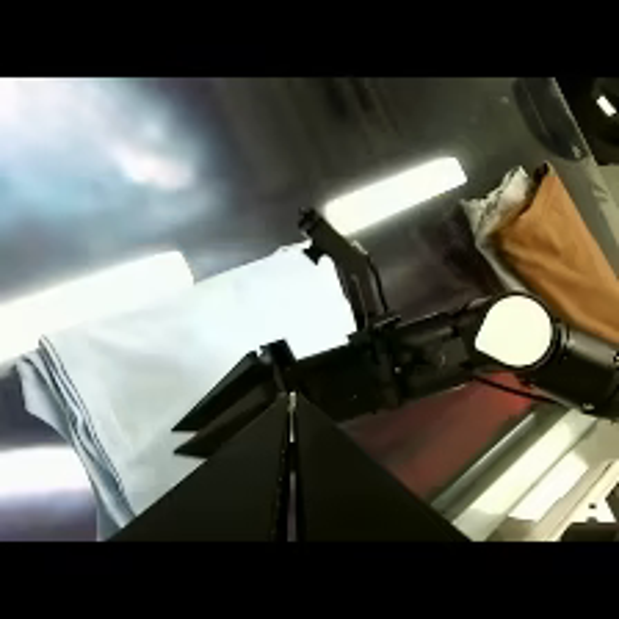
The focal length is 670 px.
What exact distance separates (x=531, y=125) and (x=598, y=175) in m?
0.168

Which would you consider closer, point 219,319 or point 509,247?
point 219,319

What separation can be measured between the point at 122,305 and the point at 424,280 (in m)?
0.384

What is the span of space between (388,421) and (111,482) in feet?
1.049

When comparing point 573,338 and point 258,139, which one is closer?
point 573,338

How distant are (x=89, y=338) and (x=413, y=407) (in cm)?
38.0

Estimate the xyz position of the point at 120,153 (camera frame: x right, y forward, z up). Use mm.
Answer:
(-154, 608, 153)

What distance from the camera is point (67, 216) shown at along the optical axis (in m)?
0.565

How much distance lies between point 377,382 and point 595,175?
2.653ft

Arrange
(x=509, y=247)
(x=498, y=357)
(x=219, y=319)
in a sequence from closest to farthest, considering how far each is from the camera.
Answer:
(x=498, y=357) → (x=219, y=319) → (x=509, y=247)

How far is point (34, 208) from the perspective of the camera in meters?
0.548

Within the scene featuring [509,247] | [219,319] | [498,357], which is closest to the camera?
[498,357]

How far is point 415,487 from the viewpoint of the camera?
0.733 m

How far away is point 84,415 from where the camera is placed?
0.532 meters

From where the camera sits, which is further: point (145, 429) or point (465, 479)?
point (465, 479)

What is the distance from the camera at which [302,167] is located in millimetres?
730

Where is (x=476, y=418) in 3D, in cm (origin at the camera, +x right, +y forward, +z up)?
(23.0, 81.3, -12.1)

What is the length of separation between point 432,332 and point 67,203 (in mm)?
326

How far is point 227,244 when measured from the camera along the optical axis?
0.654 metres

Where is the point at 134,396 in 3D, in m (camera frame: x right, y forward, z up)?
(-0.131, 0.564, -0.065)

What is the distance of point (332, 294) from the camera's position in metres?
0.716

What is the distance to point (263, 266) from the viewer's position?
2.204 ft

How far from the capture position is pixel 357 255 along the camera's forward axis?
19.11 inches
